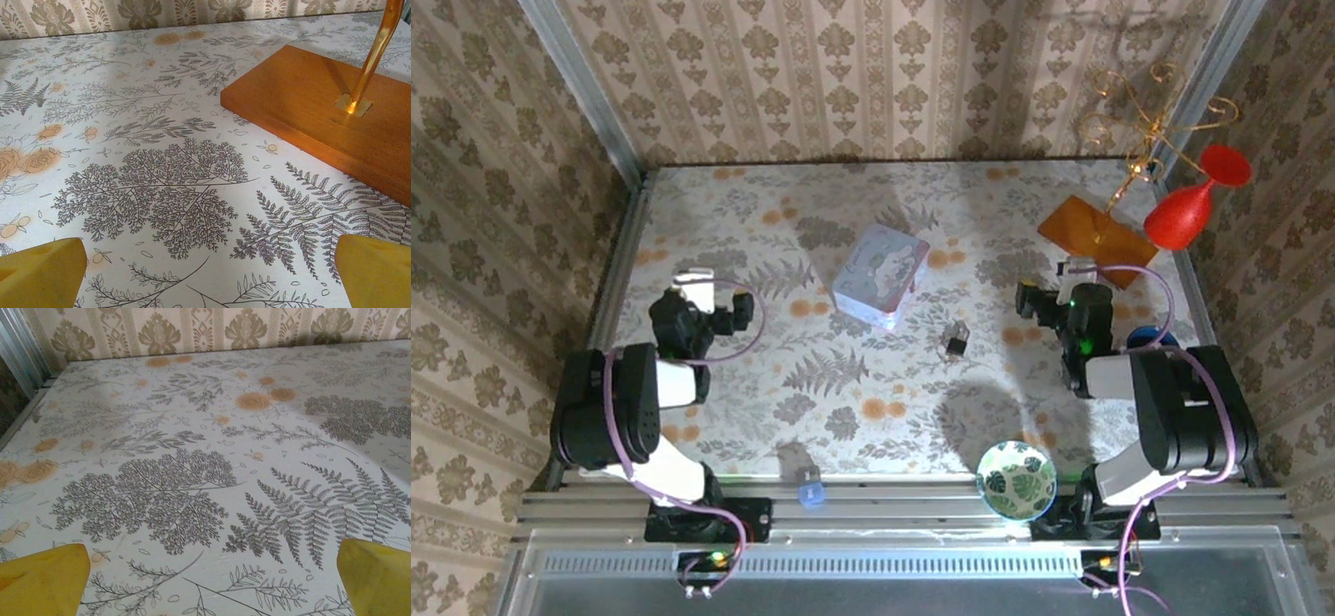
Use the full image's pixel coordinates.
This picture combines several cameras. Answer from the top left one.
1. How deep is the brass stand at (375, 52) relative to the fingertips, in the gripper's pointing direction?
I'd say 125 mm.
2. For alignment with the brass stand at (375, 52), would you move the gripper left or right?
I'm going with right.
